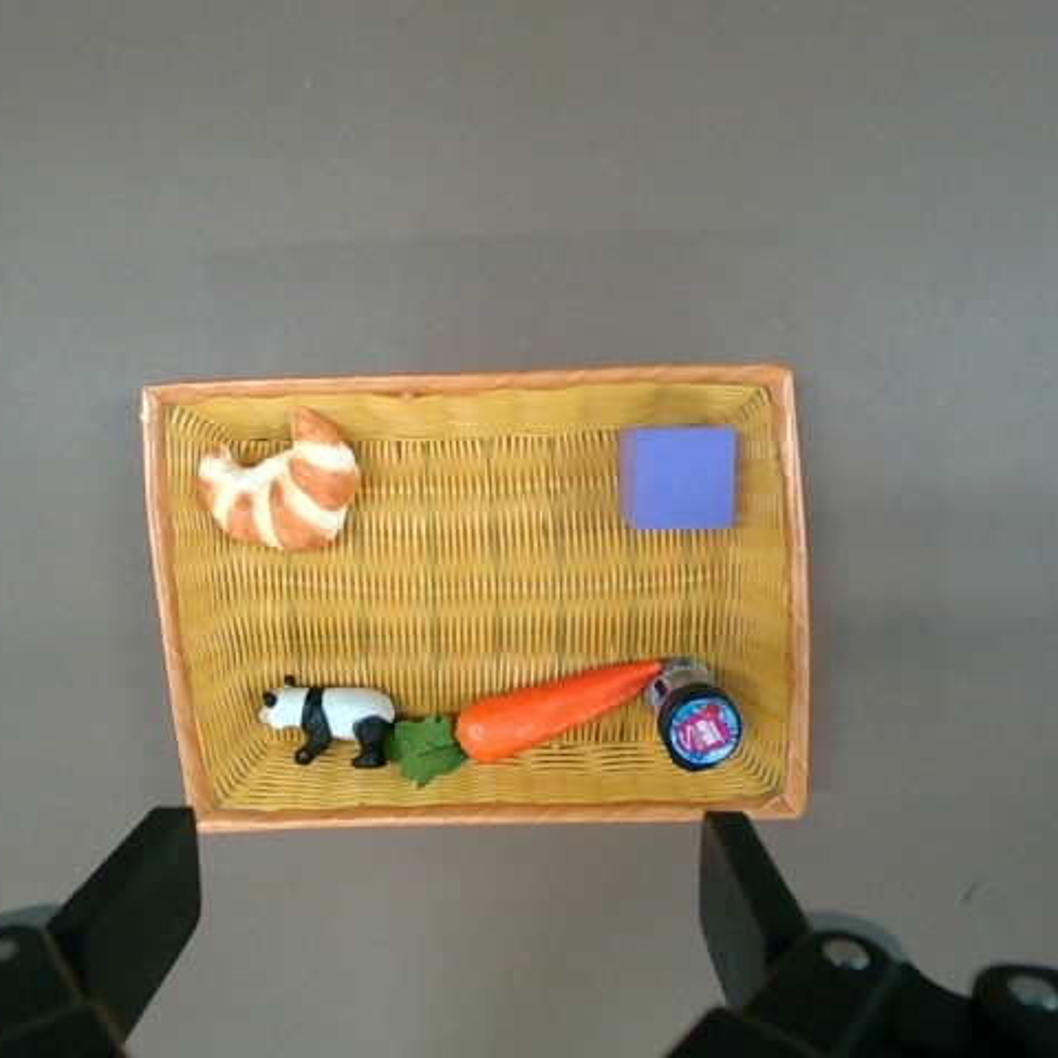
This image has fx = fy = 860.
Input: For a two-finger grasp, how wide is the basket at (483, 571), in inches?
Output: From the image, the width of the basket at (483, 571) is estimated at 11.0 in.
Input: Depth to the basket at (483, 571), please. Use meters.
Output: Relative to the camera, the basket at (483, 571) sits at a depth of 0.583 m.
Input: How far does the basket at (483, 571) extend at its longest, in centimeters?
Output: From one end to the other, the basket at (483, 571) is roughly 39.7 cm.
